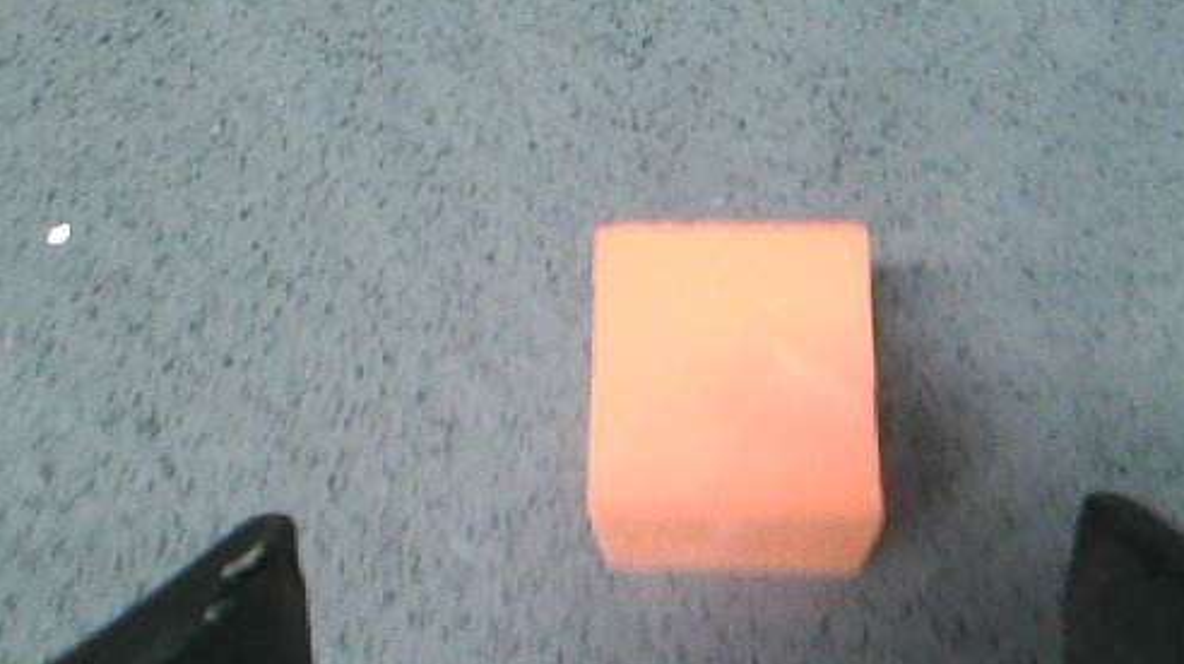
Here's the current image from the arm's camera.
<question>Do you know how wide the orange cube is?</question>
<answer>5.8 centimetres</answer>
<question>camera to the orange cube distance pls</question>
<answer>24.0 centimetres</answer>
